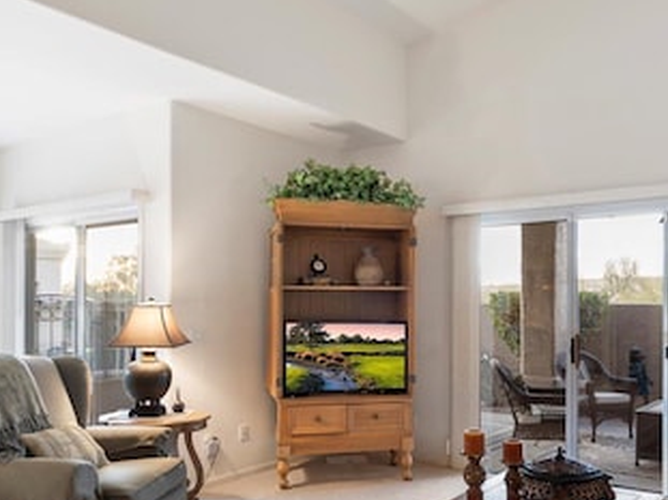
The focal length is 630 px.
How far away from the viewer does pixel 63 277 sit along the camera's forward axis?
5420 millimetres

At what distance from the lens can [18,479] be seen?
8.63 ft

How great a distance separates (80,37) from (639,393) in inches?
152

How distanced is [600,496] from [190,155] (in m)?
3.40

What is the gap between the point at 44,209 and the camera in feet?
17.4

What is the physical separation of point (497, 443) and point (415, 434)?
0.66 meters

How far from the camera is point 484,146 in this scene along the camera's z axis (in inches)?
185

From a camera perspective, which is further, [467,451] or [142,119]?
[142,119]

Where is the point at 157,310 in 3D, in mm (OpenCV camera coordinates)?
(-1013, 371, 3929)

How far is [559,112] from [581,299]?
4.36 ft

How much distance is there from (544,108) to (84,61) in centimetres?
291

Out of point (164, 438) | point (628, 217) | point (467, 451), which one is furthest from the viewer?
point (628, 217)

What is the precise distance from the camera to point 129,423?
362cm

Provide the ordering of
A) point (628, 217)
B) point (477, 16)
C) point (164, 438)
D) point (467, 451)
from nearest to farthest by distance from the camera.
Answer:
point (467, 451)
point (164, 438)
point (628, 217)
point (477, 16)

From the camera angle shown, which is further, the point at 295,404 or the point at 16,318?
the point at 16,318

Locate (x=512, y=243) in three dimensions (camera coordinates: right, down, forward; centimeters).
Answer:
(135, -5, 462)

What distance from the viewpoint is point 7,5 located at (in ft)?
10.3

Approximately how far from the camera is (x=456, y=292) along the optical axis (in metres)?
4.73

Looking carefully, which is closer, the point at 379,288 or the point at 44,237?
the point at 379,288

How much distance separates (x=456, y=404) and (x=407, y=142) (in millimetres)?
2127

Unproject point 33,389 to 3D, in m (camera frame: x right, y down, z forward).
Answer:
(-1.36, 0.66, 3.11)

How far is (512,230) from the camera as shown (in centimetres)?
462

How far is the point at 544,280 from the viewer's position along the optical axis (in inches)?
175
